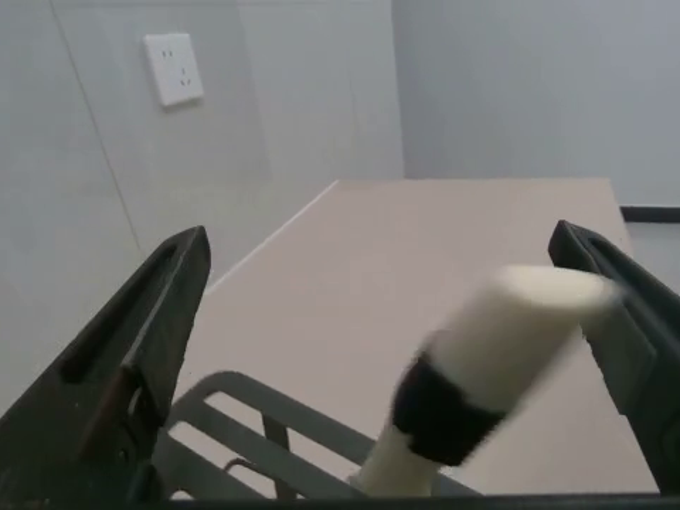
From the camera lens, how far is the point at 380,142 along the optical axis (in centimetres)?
143.3

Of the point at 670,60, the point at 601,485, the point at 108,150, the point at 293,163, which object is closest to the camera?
the point at 601,485

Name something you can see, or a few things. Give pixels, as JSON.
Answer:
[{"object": "handle", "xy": [493, 353]}]

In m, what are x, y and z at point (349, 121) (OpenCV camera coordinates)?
(0.023, -0.344, 1.187)

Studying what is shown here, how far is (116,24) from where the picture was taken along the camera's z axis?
513 mm

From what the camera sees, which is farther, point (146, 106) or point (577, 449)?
point (146, 106)

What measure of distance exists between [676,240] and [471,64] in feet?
3.91

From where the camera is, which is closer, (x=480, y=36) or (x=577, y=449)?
(x=577, y=449)

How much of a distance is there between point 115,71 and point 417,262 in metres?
0.49

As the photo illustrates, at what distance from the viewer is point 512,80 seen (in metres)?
1.81

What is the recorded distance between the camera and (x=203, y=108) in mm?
657

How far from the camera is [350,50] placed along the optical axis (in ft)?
3.78

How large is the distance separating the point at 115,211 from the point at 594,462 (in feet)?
1.72

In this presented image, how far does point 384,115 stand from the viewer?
1.44 metres

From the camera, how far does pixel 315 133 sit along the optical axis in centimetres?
101.1

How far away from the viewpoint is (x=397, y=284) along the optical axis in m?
0.69

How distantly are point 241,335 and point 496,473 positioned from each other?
1.201 feet

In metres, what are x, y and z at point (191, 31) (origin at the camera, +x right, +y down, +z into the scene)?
(-0.201, -0.302, 0.628)
